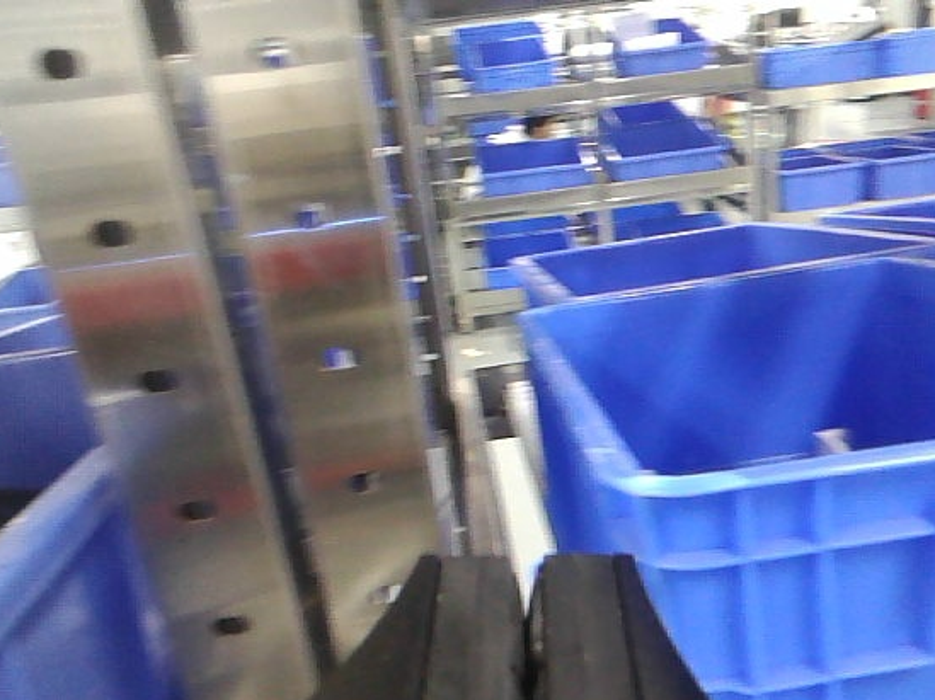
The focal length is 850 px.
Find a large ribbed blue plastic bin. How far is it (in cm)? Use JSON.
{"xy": [656, 263], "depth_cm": 114.8}
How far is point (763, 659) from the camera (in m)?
0.30
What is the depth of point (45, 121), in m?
0.25
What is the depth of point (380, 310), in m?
0.28
